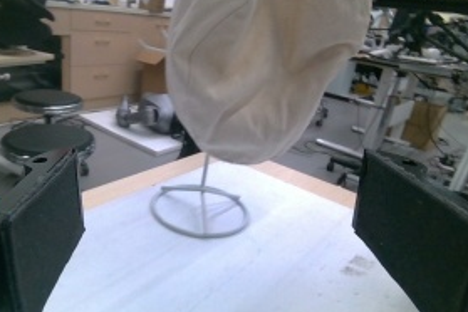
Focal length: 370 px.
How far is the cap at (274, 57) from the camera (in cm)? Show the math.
Real size ≈ 16.8 cm
Endpoints: (166, 57), (348, 57)
Apparent size = 348 − 166 = 182 px
Depth = focal length × real size ÷ apparent size = 370 × 16.8 ÷ 182 = 34.2 cm
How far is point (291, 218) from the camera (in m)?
0.52
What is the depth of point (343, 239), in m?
0.48
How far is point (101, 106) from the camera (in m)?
3.24
